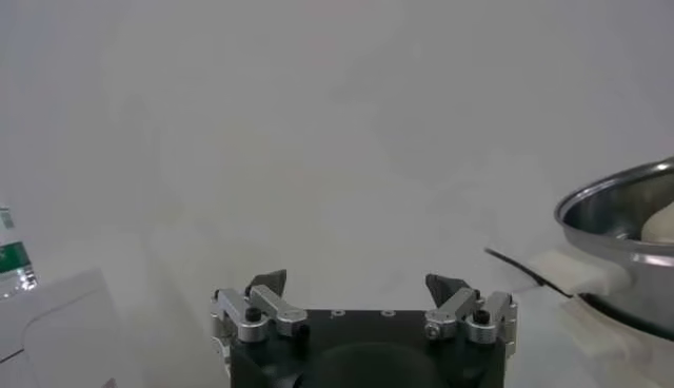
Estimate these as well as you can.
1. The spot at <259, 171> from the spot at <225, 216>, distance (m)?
0.119 m.
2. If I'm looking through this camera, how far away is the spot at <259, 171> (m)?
0.680 m.
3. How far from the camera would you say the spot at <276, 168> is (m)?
0.675 m.
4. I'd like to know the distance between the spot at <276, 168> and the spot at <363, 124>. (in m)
0.187 m.
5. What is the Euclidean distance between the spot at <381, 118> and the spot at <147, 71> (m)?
0.467 m.
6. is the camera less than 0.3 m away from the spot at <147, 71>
No.
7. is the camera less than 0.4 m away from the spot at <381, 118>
No.
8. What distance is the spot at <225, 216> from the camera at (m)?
0.703 m.
